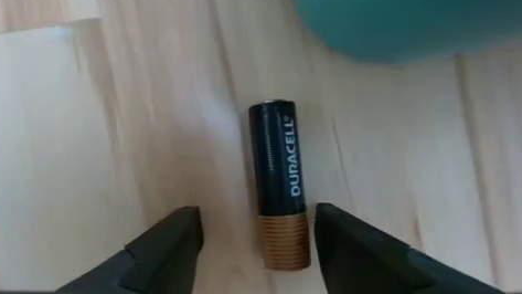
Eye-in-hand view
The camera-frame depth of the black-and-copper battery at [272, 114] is 95mm.
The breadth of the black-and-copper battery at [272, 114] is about 13mm.
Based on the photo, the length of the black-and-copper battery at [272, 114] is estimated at 46mm.
